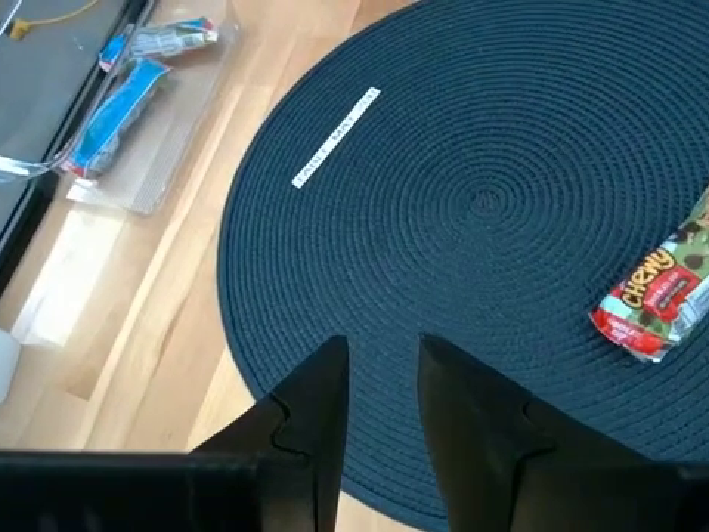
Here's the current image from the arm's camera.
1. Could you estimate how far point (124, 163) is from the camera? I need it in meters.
Roughly 0.409 m
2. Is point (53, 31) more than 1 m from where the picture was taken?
No
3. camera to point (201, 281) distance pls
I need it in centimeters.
Roughly 34.1 cm
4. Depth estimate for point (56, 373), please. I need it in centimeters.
Roughly 34.5 cm
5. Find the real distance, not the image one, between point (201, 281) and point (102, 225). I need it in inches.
Roughly 4.8 in
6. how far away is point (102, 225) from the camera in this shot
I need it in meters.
Roughly 0.390 m
